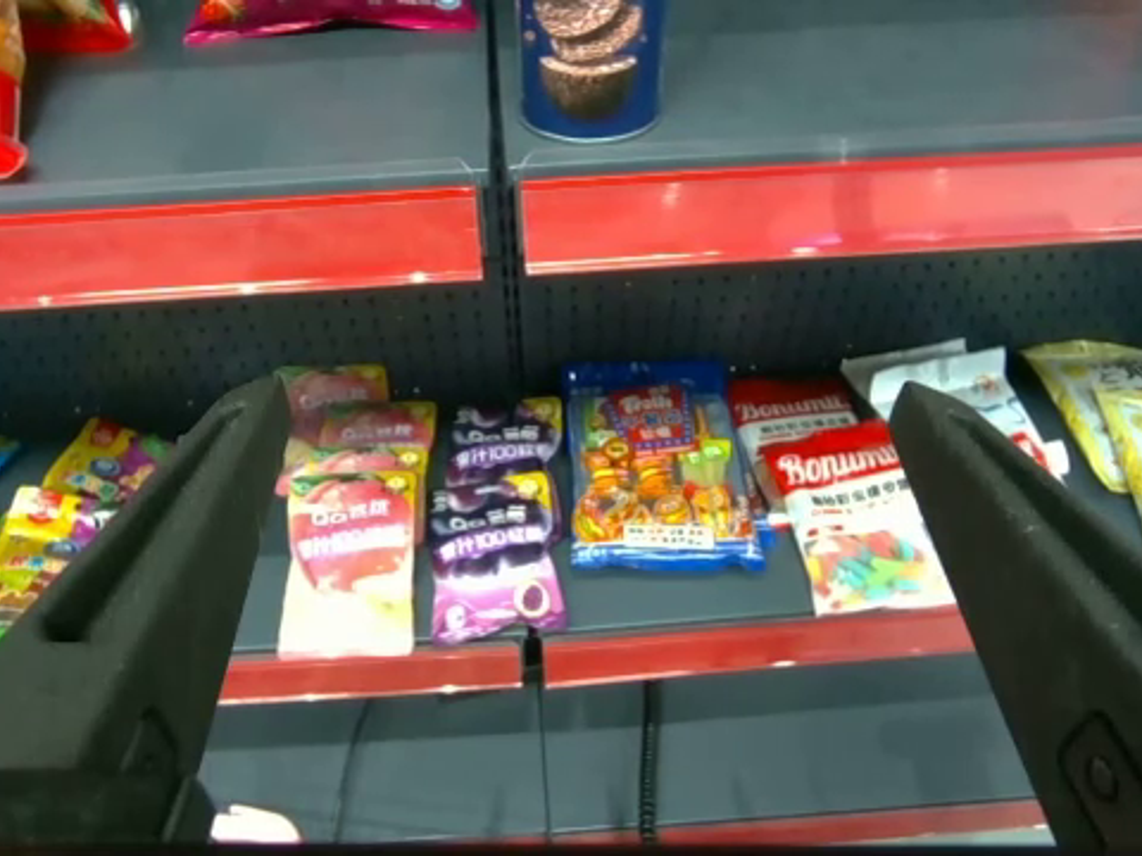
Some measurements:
Q: Check whether the width of the candy bags is under 15 centimetres.
A: Yep.
Q: Depth of the candy bags from the viewer?
A: That's 73.1 centimetres.
